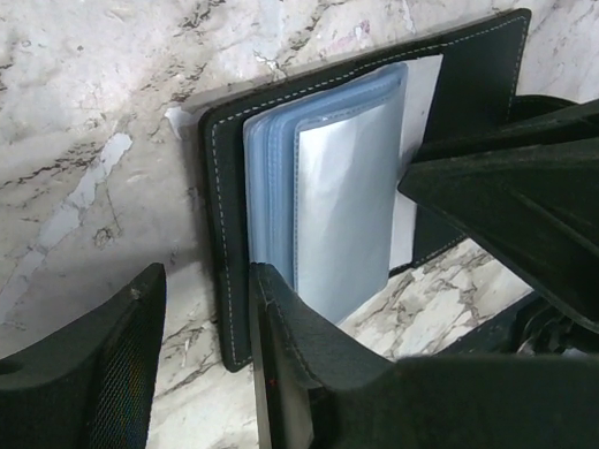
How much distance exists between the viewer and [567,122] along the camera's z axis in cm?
17.9

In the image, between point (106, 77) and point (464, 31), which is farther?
point (464, 31)

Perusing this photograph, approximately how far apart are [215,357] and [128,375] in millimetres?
98

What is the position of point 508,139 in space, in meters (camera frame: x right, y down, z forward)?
(0.073, -0.030, 0.188)

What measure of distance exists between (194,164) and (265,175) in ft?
0.071

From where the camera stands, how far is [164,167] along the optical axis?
134 mm

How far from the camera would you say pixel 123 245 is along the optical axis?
0.445ft

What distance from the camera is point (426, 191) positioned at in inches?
7.55

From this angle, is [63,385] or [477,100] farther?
[477,100]

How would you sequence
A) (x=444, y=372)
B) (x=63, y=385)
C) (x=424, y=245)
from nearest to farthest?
(x=444, y=372) < (x=63, y=385) < (x=424, y=245)

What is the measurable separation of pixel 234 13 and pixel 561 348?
420 millimetres

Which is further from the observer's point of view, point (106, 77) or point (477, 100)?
point (477, 100)

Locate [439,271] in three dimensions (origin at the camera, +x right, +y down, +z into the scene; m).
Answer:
(0.071, 0.024, 0.271)

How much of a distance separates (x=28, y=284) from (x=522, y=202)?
15.6 centimetres

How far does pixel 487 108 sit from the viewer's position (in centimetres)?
22.0

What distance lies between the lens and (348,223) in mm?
184

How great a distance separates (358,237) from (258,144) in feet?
0.223

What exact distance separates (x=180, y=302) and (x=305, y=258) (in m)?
0.046

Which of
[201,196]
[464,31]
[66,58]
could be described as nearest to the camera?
[66,58]

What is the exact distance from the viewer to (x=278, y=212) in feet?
0.516

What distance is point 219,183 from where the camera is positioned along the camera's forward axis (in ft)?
0.460

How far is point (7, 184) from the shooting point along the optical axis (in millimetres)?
107

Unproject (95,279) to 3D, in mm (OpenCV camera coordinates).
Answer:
(-57, 15, 134)
